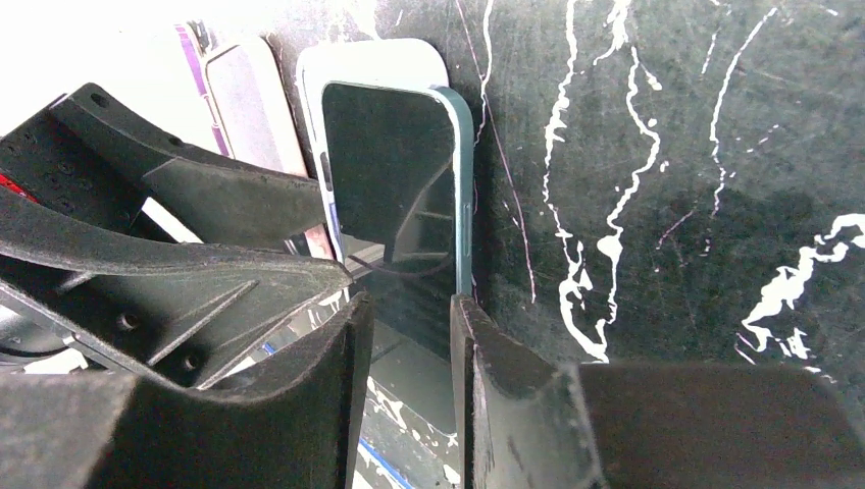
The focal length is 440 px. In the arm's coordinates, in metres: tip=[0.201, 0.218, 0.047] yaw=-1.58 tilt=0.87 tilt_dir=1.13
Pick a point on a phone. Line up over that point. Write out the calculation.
Phone: pixel (398, 129)
Where the gripper would land: (470, 267)
Gap right in the image ≈ -0.038 m
Gap up in the image ≈ 0.045 m
Image right, in the arm's axes = (cos(yaw), sin(yaw)) = (cos(-1.58), sin(-1.58)) = (-0.009, -1.000)
Image up, in the arm's axes = (-sin(yaw), cos(yaw)) = (1.000, -0.009)
Move = gap right * image right + gap up * image up = -0.038 * (-0.009, -1.000) + 0.045 * (1.000, -0.009) = (0.045, 0.038) m
Goal = tip + move = (0.201, 0.218) + (0.045, 0.038) = (0.246, 0.256) m
Distance to move = sqrt(0.045^2 + 0.038^2) = 0.059 m
Lined up before moving (within 0.02 m)? 0.059 >= 0.02, so no
